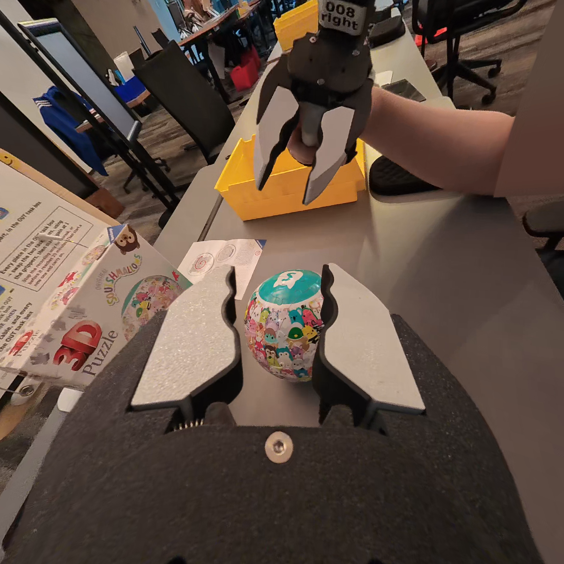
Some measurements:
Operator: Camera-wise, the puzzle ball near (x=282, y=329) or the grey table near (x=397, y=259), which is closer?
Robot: the puzzle ball
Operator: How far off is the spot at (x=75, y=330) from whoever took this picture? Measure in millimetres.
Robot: 255 millimetres
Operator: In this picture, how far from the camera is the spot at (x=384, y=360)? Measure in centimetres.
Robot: 7.3 centimetres
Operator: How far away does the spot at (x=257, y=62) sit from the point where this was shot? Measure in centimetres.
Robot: 419.6 centimetres
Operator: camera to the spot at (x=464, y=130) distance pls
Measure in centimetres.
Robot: 29.3 centimetres
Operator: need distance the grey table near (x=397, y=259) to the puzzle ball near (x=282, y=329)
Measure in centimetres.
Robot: 24.2 centimetres
